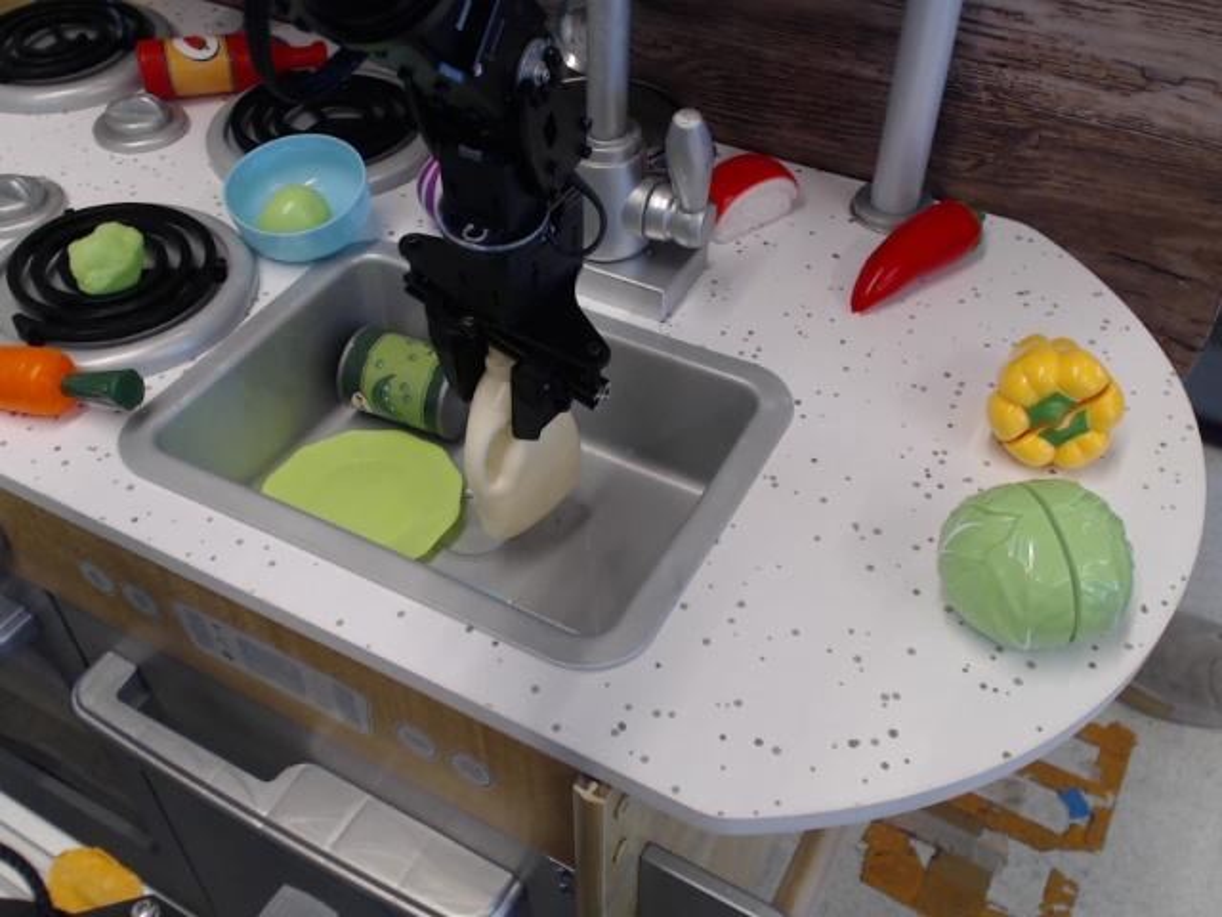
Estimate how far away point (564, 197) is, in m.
0.419
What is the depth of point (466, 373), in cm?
50.0
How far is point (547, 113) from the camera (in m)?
0.366
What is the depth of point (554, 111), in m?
0.371
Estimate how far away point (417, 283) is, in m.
0.476
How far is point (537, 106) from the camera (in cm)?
35.7
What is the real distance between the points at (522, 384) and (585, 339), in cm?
3.4
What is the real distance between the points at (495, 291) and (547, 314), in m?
0.026
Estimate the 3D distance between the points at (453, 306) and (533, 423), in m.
0.057
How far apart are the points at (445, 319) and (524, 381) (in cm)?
4.3
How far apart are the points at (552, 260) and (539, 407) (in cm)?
5.9
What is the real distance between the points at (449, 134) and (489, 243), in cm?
3.9
